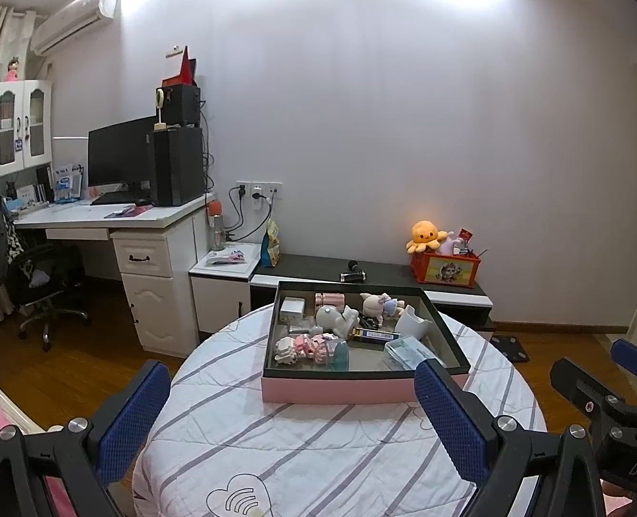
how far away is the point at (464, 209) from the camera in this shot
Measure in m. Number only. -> 1.481
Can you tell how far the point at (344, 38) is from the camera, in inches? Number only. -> 46.9
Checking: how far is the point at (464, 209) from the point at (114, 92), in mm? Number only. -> 2235
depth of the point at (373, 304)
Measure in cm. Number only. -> 51.9
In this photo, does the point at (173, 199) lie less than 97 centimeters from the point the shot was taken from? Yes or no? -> No.
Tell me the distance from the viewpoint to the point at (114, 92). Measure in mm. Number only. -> 1313
